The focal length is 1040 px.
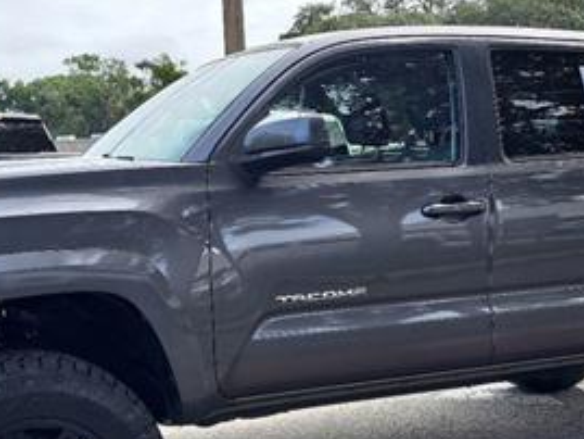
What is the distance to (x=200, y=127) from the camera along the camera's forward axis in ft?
12.3

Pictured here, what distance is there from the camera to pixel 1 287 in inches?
123

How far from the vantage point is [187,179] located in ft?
11.3

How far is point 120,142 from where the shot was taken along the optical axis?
4342mm

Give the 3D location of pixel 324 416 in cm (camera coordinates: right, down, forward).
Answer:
(19, 112, 581)

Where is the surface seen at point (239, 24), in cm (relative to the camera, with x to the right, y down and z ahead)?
(-77, -288, 1590)

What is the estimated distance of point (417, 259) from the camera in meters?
3.71

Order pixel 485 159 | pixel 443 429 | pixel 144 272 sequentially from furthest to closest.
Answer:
pixel 443 429
pixel 485 159
pixel 144 272

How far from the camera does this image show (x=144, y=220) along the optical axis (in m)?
3.34

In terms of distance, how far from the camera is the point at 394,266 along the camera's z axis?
12.0ft

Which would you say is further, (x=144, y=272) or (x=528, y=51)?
(x=528, y=51)

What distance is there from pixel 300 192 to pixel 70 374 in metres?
0.98

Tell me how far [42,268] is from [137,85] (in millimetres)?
77736

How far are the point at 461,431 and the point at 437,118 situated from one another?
206 centimetres

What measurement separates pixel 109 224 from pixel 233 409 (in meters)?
0.78

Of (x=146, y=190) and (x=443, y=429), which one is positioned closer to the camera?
(x=146, y=190)

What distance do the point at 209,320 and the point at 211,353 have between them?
4.4 inches

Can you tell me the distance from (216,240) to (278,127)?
425mm

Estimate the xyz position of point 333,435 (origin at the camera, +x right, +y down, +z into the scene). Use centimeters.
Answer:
(22, 114, 538)

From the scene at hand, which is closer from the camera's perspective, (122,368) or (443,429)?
(122,368)

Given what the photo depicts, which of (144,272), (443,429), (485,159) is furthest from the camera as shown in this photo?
(443,429)

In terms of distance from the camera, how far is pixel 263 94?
3.66 meters

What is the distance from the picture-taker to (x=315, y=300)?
3558 millimetres
